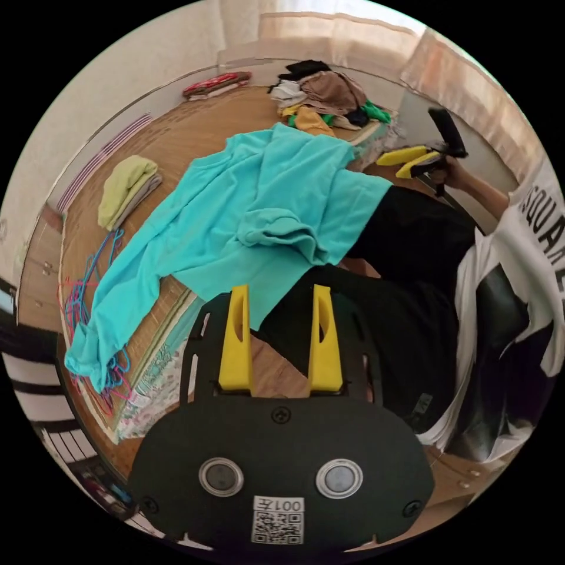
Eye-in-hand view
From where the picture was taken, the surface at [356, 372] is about 6cm away.
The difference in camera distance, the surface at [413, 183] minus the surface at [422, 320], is 97cm.
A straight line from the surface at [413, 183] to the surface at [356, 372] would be 189cm long.
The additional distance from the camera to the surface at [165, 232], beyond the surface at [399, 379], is 17cm.
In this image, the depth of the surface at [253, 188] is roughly 32cm.
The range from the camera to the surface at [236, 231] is 28cm.
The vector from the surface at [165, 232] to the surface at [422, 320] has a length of 47cm.
